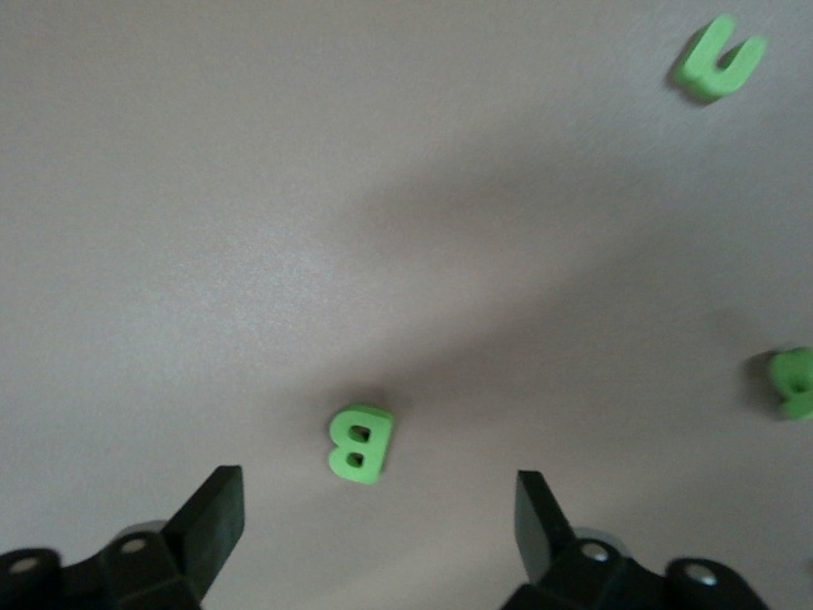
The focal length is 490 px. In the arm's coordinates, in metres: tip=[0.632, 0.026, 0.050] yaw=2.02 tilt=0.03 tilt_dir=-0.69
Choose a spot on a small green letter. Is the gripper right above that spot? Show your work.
Small green letter: at (360, 426)
Going straight down, the gripper lands at: (389, 448)
Gap right in the image: about -0.014 m
Gap up in the image: about 0.006 m
Image right, in the arm's axes = (cos(yaw), sin(yaw)) = (cos(2.02), sin(2.02)) = (-0.434, 0.901)
Image up, in the arm's axes = (-sin(yaw), cos(yaw)) = (-0.901, -0.434)
Move = gap right * image right + gap up * image up = -0.014 * (-0.434, 0.901) + 0.006 * (-0.901, -0.434) = (0.001, -0.015) m
New position = tip + move = (0.632, 0.026) + (0.001, -0.015) = (0.633, 0.011) m
Length of the move = sqrt(0.001^2 + (-0.015)^2) = 0.015 m
Lined up (within 0.02 m)? 0.015 < 0.02, so yes
